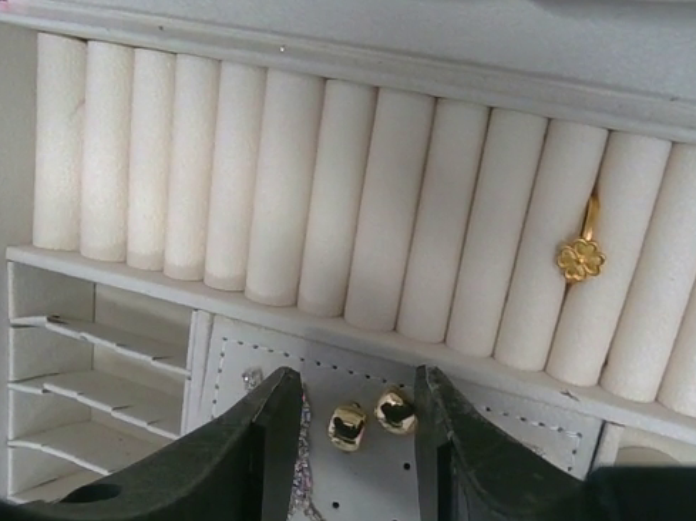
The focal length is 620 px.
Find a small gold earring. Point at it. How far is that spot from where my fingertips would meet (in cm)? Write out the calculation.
Where the fingertips would meet: at (352, 381), depth ~ 14.9 cm
Small gold earring: at (348, 422), depth ~ 15.7 cm
Forward = object depth - fingertip depth = 15.7 - 14.9 = 0.8 cm
Right of the fingertips ~ -0.2 cm
Down from the fingertips ~ 1.1 cm
Straight-line distance = sqrt(forward**2 + right**2 + down**2) = sqrt(0.8**2 + (-0.2)**2 + 1.1**2) = 1.4 cm
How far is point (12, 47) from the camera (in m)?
0.158
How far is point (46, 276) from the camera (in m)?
0.180
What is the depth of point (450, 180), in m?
0.147
